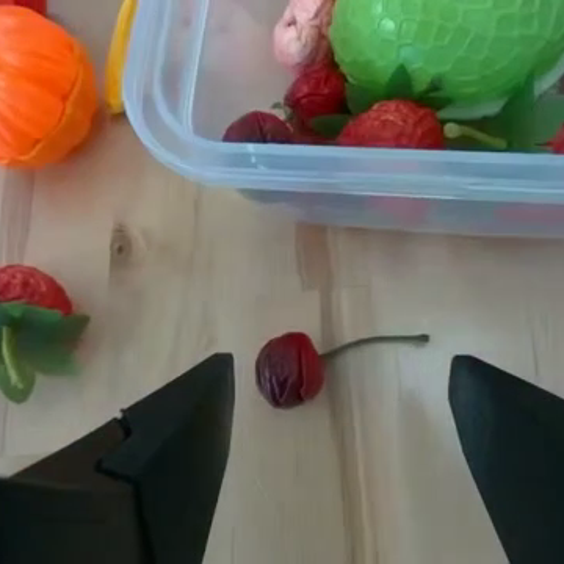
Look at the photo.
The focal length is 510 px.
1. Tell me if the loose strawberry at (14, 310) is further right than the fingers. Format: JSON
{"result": false}
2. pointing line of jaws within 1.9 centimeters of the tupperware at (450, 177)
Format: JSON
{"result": false}
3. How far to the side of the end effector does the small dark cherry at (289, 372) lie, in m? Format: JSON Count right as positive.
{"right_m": -0.012}
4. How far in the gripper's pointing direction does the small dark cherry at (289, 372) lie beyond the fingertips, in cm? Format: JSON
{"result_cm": 2.9}
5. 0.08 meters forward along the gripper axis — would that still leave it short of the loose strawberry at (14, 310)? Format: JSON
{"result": false}
